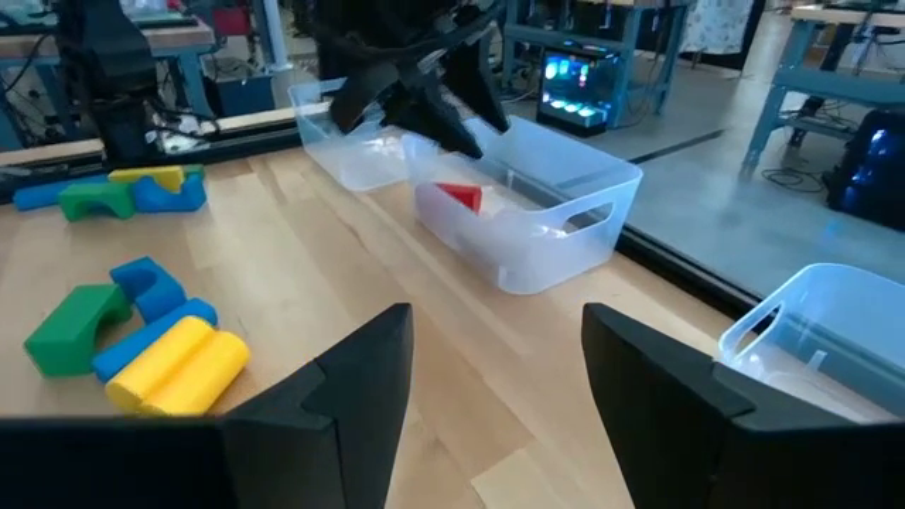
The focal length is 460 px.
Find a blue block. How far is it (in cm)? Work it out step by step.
Location: (152, 289)
Opposite edges: (130, 300), (166, 272)
Apparent size = √((166 - 130)² + (300 - 272)²) = 46 px
Physical size ≈ 3.4 cm
Depth = focal length × physical size / apparent size = 460 × 3.4 / 46 = 34.0 cm
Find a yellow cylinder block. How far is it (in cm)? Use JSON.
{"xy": [190, 393], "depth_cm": 26.0}
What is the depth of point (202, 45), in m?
1.706
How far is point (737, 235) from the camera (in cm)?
217.9
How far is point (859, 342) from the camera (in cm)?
28.4
